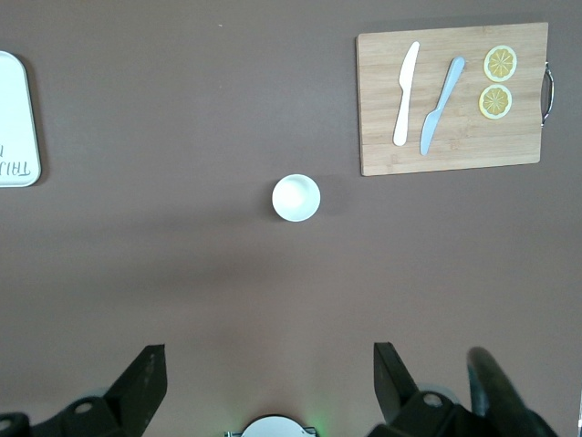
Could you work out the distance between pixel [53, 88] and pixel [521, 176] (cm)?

84.9 centimeters

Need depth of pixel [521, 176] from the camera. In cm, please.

65.4 centimeters

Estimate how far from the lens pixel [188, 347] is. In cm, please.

68.5 centimeters

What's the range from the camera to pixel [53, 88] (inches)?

23.5 inches

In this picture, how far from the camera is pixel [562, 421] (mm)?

747 millimeters

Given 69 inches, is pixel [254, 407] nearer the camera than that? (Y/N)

Y

